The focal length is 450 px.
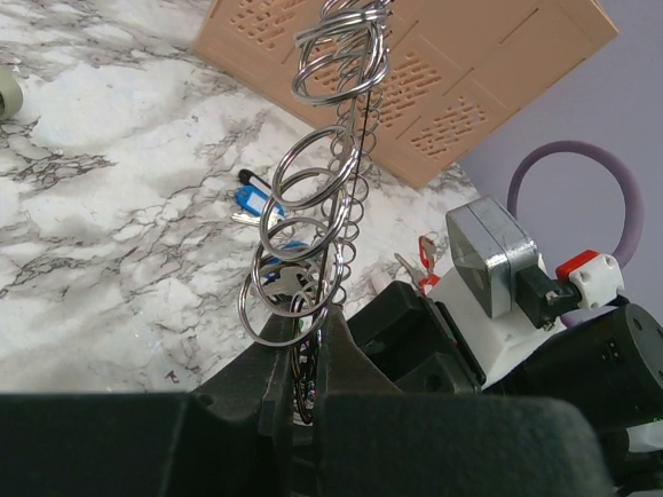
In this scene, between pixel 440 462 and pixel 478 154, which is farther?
pixel 478 154

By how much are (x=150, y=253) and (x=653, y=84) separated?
650 mm

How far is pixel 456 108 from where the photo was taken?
0.51 m

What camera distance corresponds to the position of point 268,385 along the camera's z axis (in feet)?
0.27

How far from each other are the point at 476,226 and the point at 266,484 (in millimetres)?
156

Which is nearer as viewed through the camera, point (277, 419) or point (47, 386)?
point (277, 419)

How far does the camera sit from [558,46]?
44.3cm

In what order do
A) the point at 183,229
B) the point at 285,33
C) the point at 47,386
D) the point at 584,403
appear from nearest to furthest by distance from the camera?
1. the point at 584,403
2. the point at 47,386
3. the point at 183,229
4. the point at 285,33

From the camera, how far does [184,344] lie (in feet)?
1.01

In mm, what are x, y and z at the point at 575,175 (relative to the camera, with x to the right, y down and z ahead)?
(363, -108, 666)

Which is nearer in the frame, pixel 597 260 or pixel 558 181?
pixel 597 260

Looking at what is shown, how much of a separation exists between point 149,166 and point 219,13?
0.18 metres

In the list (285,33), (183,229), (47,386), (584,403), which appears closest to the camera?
(584,403)

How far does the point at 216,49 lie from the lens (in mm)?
459

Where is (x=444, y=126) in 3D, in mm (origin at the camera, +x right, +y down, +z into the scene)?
(132, -142, 525)

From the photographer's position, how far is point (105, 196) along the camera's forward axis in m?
0.33

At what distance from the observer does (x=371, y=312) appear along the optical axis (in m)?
0.23

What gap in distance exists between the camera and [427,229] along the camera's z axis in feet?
1.90

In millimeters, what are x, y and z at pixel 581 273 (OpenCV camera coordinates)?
(98, 10, 176)

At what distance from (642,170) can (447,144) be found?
295mm

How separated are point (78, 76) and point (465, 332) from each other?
0.36 m

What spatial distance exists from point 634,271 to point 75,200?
70.4 cm

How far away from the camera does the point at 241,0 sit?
1.384ft
